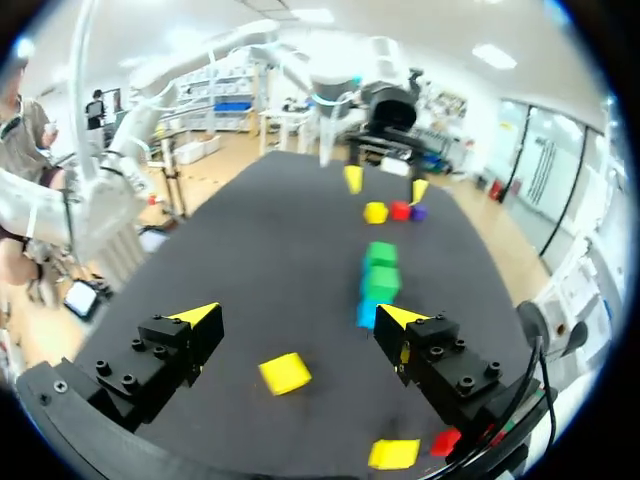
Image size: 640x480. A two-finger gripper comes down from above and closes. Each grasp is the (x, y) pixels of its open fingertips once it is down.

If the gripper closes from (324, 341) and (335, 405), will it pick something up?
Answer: No

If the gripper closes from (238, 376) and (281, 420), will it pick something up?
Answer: No

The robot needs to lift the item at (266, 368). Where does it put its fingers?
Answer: [[256, 386], [313, 365]]

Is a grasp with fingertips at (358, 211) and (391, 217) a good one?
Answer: Yes

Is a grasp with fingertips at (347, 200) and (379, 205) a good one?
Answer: No

